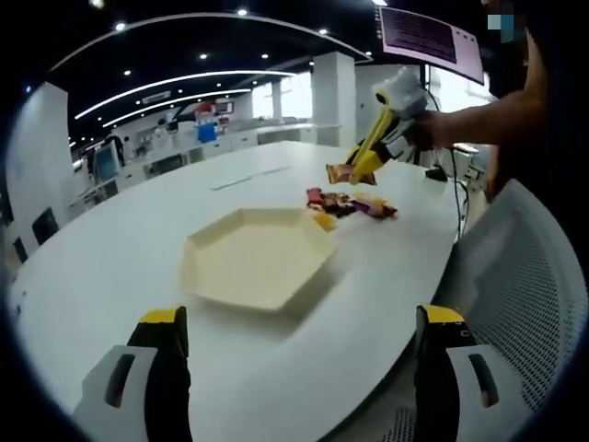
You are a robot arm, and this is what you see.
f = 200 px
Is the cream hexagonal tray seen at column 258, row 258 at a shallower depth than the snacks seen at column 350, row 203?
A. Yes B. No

A.

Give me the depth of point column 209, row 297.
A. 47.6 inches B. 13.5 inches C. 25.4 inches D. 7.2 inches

D.

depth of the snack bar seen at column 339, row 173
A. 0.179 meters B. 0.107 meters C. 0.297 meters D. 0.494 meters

C.

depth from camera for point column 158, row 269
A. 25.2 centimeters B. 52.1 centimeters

A.

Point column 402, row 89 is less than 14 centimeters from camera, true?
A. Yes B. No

B.

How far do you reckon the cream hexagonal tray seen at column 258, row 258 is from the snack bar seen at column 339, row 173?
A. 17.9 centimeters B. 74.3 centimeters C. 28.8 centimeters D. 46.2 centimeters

A.

